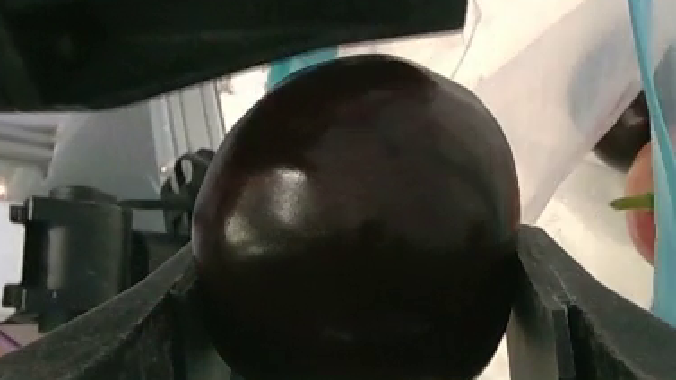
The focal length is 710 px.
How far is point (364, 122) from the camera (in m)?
0.110
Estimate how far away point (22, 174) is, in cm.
77.0
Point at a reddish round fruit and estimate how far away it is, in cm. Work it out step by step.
Pixel: (357, 215)
Edge pixels: (194, 239), (515, 239)
Size in the image = 515 - 194 = 321 px
Physical size ≈ 5.3 cm
Distance from the camera = focal length · physical size / size in the image = 710 · 5.3 / 321 = 11.7 cm
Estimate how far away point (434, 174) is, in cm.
11.0
